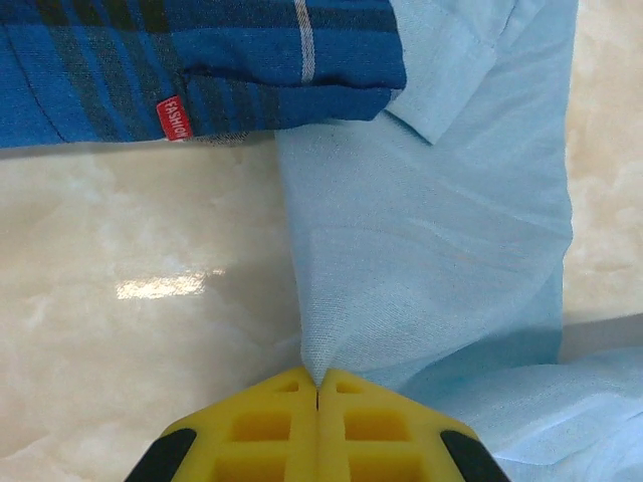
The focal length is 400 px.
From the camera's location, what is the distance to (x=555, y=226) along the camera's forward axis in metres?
0.211

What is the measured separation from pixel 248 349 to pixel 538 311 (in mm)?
155

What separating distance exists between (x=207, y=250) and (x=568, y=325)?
0.663 feet

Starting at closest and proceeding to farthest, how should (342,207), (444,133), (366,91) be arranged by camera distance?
(366,91) < (342,207) < (444,133)

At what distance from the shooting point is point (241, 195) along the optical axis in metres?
0.193

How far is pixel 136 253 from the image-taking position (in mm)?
187

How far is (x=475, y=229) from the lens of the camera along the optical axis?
19.5 cm

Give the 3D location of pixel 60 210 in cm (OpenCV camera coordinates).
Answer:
(-11.8, -1.6, 18.1)

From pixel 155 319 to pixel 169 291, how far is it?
0.049 ft

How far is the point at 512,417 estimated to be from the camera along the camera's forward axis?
0.164m

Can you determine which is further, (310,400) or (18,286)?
(18,286)

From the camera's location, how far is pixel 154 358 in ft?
0.623

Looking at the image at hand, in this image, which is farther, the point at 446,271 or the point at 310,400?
the point at 446,271

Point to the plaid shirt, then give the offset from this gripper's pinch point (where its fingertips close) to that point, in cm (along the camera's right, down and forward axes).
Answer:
(152, 70), offset (-4.7, -8.4, 1.8)

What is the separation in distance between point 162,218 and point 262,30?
11.0cm

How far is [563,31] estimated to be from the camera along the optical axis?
0.689 ft

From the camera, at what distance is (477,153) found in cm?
19.9

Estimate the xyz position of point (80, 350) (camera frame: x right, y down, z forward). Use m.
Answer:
(-0.110, 0.050, 0.185)
